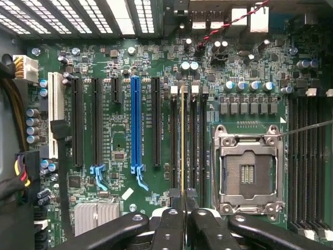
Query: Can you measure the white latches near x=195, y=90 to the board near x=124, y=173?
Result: 4.4 inches
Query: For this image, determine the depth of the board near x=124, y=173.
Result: 9.0 inches
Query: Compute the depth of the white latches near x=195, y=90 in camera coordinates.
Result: 8.2 inches
